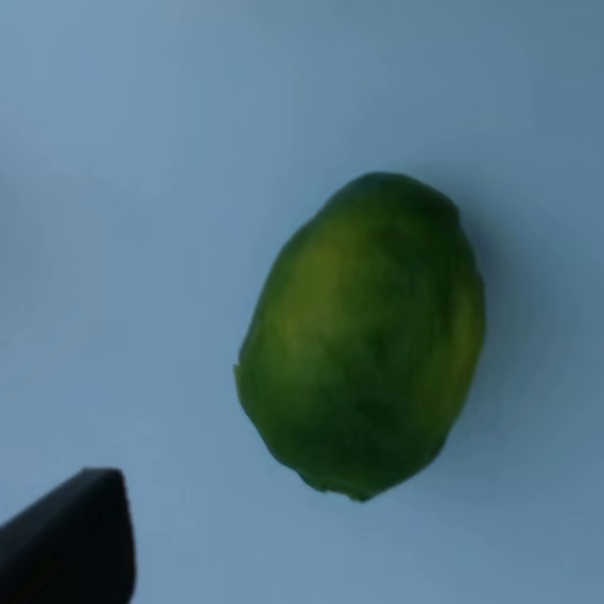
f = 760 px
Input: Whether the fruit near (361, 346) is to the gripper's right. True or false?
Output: False.
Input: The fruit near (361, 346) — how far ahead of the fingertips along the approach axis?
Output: Something like 2.4 in.
